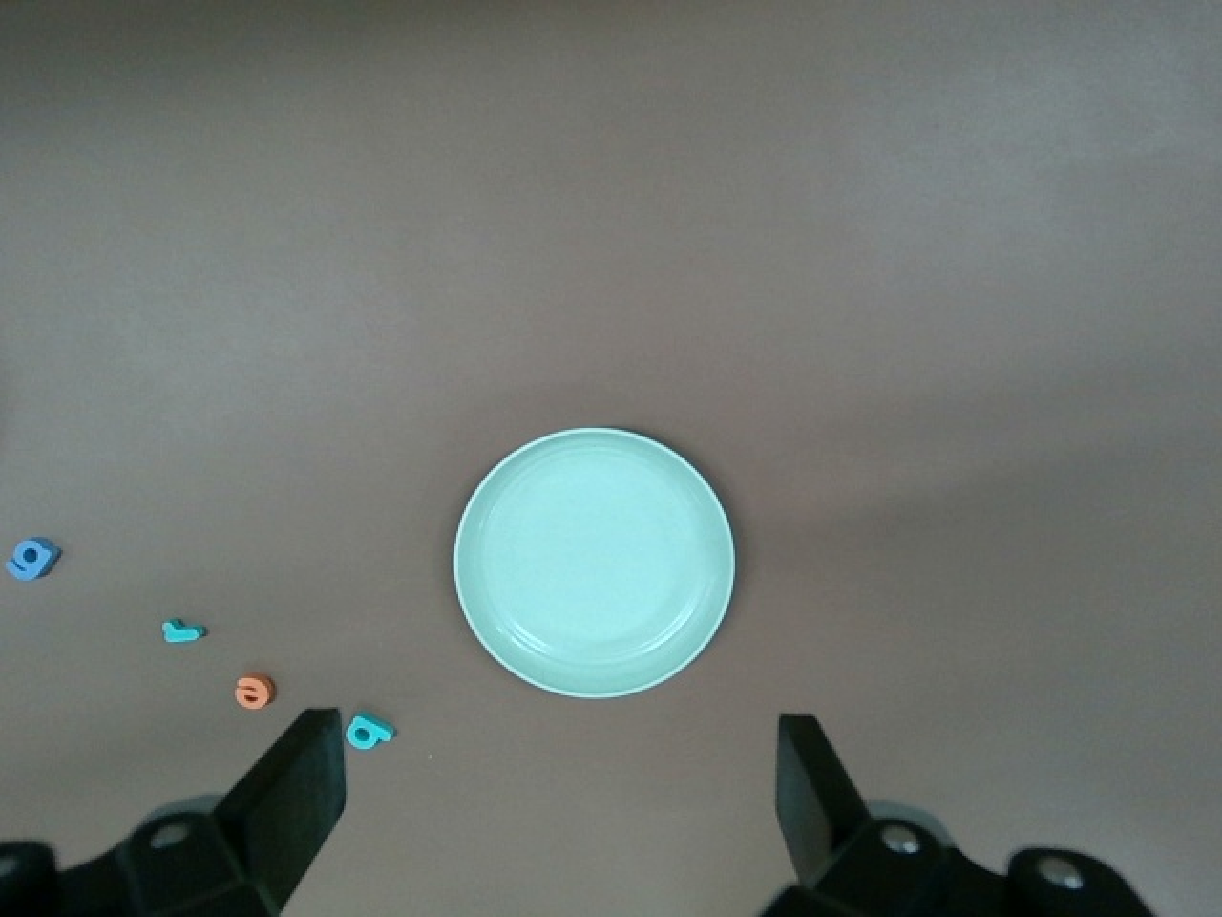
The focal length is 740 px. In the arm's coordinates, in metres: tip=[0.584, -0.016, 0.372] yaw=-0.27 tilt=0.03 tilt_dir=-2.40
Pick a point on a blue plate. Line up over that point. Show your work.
Blue plate: at (596, 545)
Where the gripper would land: (603, 472)
Error right in the image ≈ -0.006 m
Error up in the image ≈ -0.054 m
Image right, in the arm's axes = (cos(yaw), sin(yaw)) = (cos(-0.27), sin(-0.27)) = (0.964, -0.267)
Image up, in the arm's axes = (-sin(yaw), cos(yaw)) = (0.267, 0.964)
Move = error right · image right + error up · image up = -0.006 · (0.964, -0.267) + (-0.054) · (0.267, 0.964) = (-0.020, -0.050) m
New position = tip + move = (0.584, -0.016) + (-0.020, -0.050) = (0.564, -0.066) m
Length of the move = √((-0.020)² + (-0.050)²) = 0.054 m
Lined up before the move (within 0.02 m)? 0.054 ≥ 0.02, so no
